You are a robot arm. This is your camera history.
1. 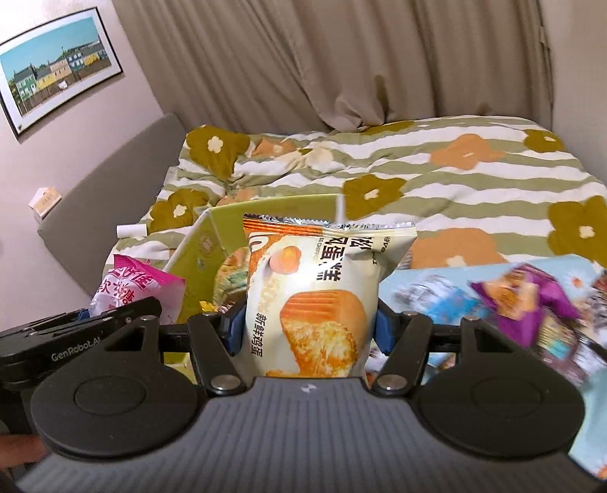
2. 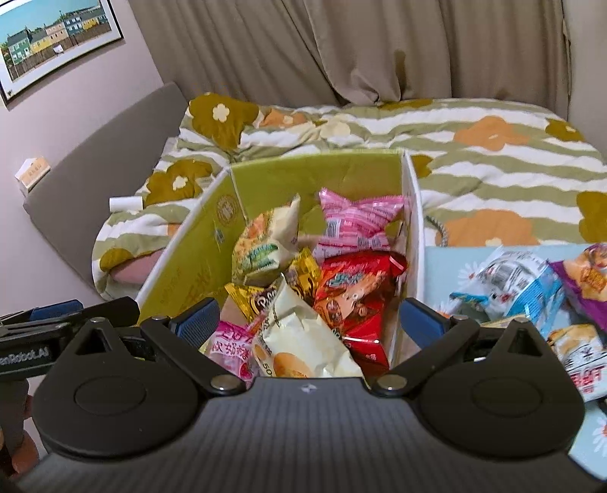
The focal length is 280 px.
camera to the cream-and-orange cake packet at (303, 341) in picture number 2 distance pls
8.0 inches.

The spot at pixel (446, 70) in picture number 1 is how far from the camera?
42.0 inches.

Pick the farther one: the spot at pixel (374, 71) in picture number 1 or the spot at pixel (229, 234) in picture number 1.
The spot at pixel (374, 71) in picture number 1.

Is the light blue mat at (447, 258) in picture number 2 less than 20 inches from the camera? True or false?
True.

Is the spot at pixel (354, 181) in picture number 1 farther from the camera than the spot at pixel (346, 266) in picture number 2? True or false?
True.

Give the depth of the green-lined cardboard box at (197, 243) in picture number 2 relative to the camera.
12.9 inches.

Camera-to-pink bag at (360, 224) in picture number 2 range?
12.6 inches.

